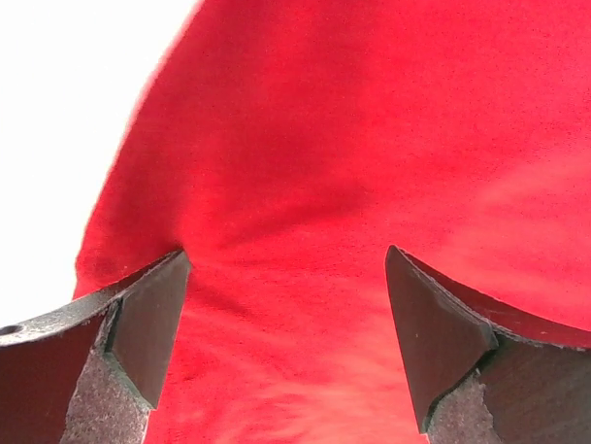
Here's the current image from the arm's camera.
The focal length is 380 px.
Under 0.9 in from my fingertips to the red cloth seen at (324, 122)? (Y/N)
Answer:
N
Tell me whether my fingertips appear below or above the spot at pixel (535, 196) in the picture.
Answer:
below
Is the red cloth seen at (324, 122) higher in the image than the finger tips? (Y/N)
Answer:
Y
